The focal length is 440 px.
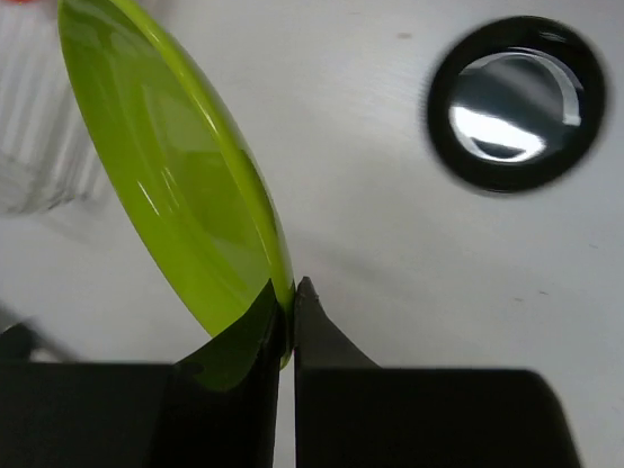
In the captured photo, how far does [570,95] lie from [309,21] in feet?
0.828

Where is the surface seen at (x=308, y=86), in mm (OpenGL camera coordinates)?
(-4, 150, -446)

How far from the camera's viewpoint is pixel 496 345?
40.6 cm

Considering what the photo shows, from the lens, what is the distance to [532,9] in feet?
1.263

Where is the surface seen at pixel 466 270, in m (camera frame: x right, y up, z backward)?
(0.144, -0.034, -0.411)

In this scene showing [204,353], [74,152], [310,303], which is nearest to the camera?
[204,353]

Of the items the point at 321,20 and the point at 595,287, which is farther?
the point at 321,20

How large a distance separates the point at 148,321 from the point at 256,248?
38.3 cm

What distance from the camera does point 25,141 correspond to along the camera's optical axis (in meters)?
0.552

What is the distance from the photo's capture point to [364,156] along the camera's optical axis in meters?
0.433

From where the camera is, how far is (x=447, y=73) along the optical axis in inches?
15.62

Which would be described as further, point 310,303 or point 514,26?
point 514,26

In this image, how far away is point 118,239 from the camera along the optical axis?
51.9cm

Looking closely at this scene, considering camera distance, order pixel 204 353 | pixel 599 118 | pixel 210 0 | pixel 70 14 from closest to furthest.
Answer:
pixel 204 353, pixel 70 14, pixel 599 118, pixel 210 0

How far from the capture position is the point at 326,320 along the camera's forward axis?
4.05 inches

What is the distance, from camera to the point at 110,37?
170mm

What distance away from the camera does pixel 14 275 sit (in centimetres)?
56.7

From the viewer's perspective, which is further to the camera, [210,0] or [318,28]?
[210,0]

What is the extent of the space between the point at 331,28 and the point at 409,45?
0.080m

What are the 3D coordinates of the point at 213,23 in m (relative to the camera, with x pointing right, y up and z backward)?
(-0.106, 0.227, -0.472)

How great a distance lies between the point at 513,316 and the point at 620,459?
0.493 feet

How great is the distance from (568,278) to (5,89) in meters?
0.680

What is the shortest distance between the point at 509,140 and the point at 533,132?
0.020 m
